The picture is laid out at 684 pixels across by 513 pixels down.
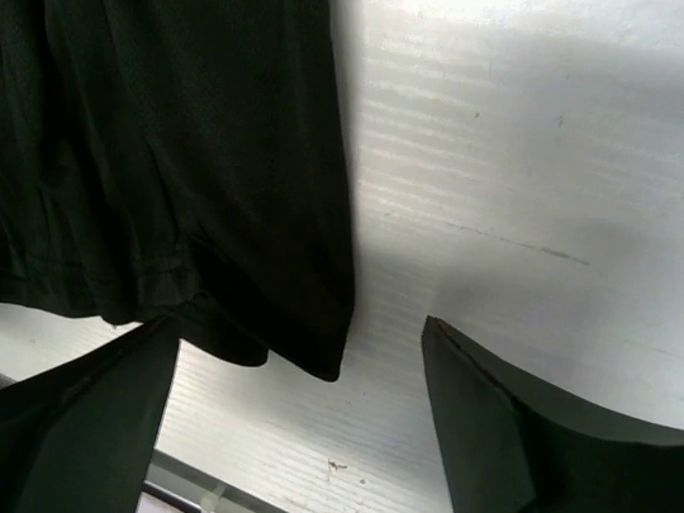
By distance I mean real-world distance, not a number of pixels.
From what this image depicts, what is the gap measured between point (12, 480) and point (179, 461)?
183 mm

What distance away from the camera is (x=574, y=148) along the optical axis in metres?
0.119

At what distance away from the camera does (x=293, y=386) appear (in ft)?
0.604

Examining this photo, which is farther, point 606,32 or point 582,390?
point 582,390

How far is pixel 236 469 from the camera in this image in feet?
0.718

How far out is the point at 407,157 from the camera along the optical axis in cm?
13.4

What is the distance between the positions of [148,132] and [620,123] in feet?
0.415

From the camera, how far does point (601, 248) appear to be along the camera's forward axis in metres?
0.126

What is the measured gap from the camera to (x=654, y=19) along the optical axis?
10.4cm

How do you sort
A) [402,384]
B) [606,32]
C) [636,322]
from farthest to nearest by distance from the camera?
[402,384], [636,322], [606,32]

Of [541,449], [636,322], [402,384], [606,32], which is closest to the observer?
[541,449]

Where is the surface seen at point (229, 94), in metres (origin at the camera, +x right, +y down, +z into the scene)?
(-0.031, -0.045, 0.137)

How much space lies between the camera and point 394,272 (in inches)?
5.87

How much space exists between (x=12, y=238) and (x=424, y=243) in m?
0.164

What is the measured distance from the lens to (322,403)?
7.19 inches

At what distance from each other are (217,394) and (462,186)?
0.433ft

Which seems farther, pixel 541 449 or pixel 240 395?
pixel 240 395

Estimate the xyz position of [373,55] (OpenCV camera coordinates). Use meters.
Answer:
(0.008, -0.050, 0.126)

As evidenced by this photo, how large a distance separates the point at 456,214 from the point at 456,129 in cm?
2.2

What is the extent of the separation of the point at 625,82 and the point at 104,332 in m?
0.206

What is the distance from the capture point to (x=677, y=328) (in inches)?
5.03

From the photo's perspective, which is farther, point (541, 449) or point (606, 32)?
point (606, 32)

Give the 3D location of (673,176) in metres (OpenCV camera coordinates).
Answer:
(0.075, -0.018, 0.115)
